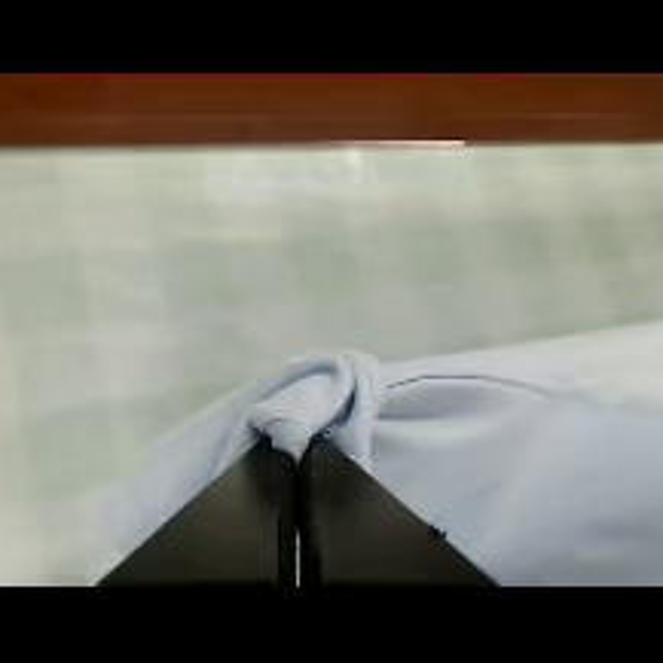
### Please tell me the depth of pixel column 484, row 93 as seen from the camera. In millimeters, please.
515 millimeters

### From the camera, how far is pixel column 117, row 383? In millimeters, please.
343 millimeters

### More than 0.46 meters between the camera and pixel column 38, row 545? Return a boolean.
false

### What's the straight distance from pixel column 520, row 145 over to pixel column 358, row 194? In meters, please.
0.146 meters

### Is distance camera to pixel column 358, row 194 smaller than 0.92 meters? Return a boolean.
true

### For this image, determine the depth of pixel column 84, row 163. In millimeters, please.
371 millimeters

